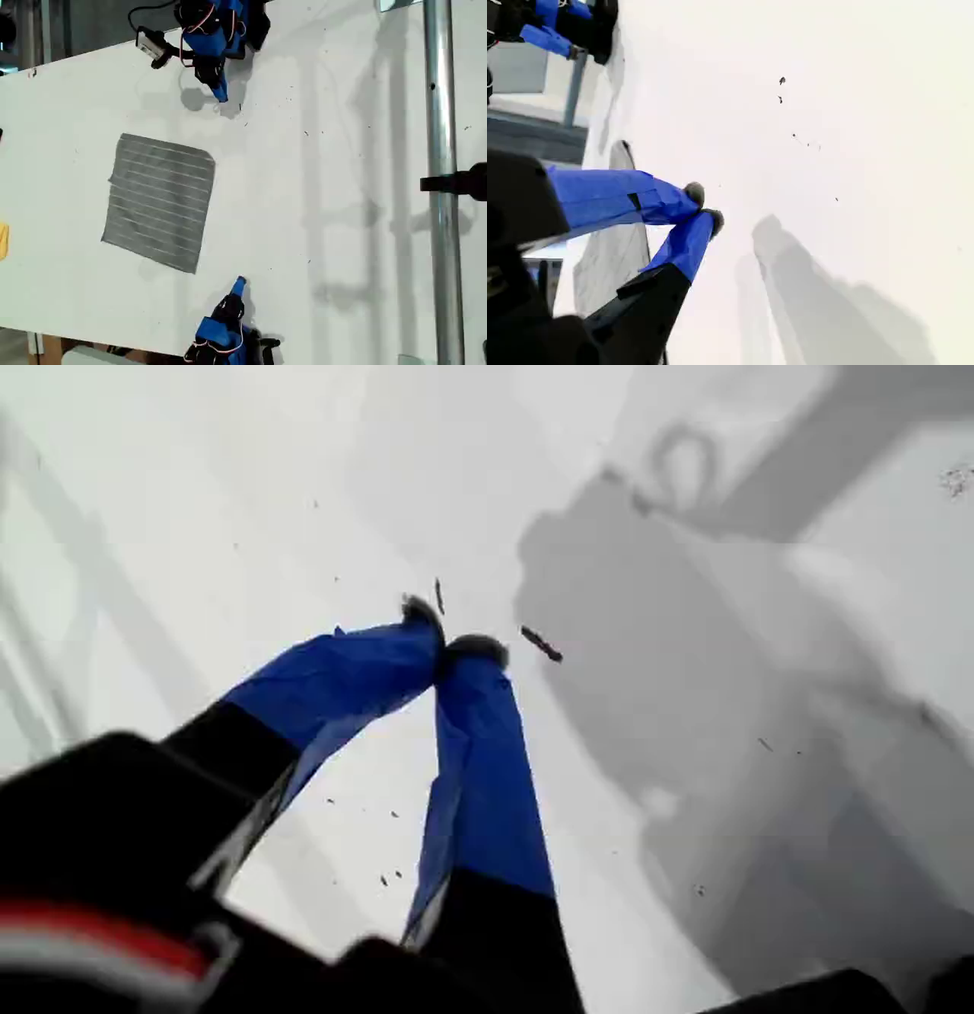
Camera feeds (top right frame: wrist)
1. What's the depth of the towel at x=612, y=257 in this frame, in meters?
about 0.37 m
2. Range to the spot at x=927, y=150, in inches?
about 4 in
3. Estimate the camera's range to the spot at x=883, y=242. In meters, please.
about 0.10 m
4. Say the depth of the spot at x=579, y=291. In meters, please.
about 0.51 m
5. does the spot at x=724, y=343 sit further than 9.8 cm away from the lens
yep
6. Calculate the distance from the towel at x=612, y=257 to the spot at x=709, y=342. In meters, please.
about 0.22 m
